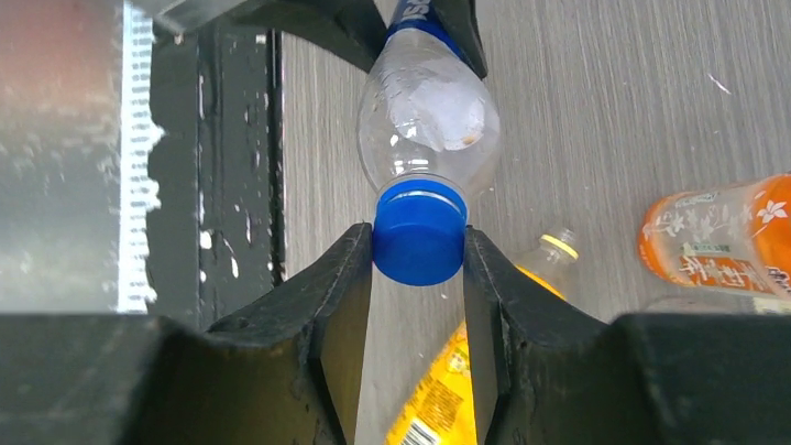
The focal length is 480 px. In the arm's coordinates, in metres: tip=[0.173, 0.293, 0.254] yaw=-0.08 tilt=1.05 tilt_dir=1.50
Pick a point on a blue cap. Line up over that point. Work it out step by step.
Blue cap: at (418, 235)
Where the gripper would land: (416, 236)
Error right in the image ≈ 0.001 m
Error up in the image ≈ -0.001 m
Image right, in the arm's axes = (cos(yaw), sin(yaw)) = (cos(-0.08), sin(-0.08)) = (0.997, -0.080)
Image up, in the arm's axes = (-sin(yaw), cos(yaw)) = (0.080, 0.997)
Move = error right * image right + error up * image up = 0.001 * (0.997, -0.080) + (-0.001) * (0.080, 0.997) = (0.001, -0.001) m
Goal = tip + move = (0.173, 0.293) + (0.001, -0.001) = (0.174, 0.292) m
Length of the move = sqrt(0.001^2 + (-0.001)^2) = 0.001 m
Lined up to begin with (within 0.02 m)? 0.001 < 0.02, so yes
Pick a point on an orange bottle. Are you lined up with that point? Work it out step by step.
Orange bottle: at (781, 236)
Where the gripper would land: (416, 236)
Error right in the image ≈ 0.168 m
Error up in the image ≈ 0.003 m
Image right, in the arm's axes = (cos(yaw), sin(yaw)) = (cos(-0.08), sin(-0.08)) = (0.997, -0.080)
Image up, in the arm's axes = (-sin(yaw), cos(yaw)) = (0.080, 0.997)
Move = error right * image right + error up * image up = 0.168 * (0.997, -0.080) + 0.003 * (0.080, 0.997) = (0.168, -0.010) m
Goal = tip + move = (0.173, 0.293) + (0.168, -0.010) = (0.341, 0.283) m
Length of the move = sqrt(0.168^2 + (-0.010)^2) = 0.168 m
Lined up (within 0.02 m)? 0.168 >= 0.02, so no
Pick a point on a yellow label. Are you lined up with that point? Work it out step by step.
Yellow label: at (435, 422)
Where the gripper would land: (416, 236)
Error right in the image ≈ 0.006 m
Error up in the image ≈ -0.113 m
Image right, in the arm's axes = (cos(yaw), sin(yaw)) = (cos(-0.08), sin(-0.08)) = (0.997, -0.080)
Image up, in the arm's axes = (-sin(yaw), cos(yaw)) = (0.080, 0.997)
Move = error right * image right + error up * image up = 0.006 * (0.997, -0.080) + (-0.113) * (0.080, 0.997) = (-0.003, -0.113) m
Goal = tip + move = (0.173, 0.293) + (-0.003, -0.113) = (0.170, 0.180) m
Length of the move = sqrt((-0.003)^2 + (-0.113)^2) = 0.113 m
Lined up (within 0.02 m)? 0.113 >= 0.02, so no
